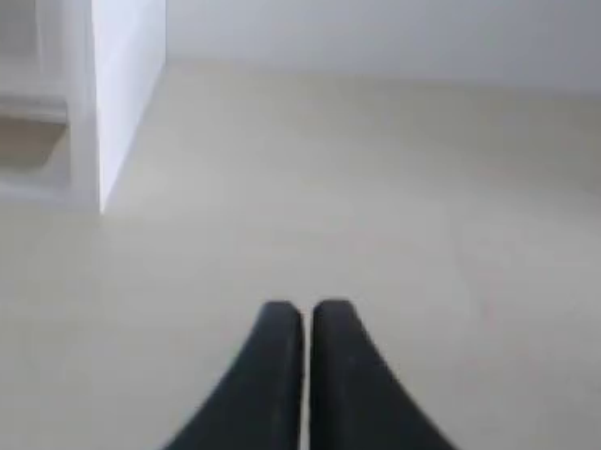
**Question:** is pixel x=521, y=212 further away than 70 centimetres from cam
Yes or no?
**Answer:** no

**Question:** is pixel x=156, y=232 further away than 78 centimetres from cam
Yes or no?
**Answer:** no

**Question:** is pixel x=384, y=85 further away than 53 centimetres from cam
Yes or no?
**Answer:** yes

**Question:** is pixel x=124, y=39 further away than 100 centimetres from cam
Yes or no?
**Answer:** no

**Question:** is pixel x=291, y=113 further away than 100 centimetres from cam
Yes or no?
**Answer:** no

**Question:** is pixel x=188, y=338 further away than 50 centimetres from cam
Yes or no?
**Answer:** no

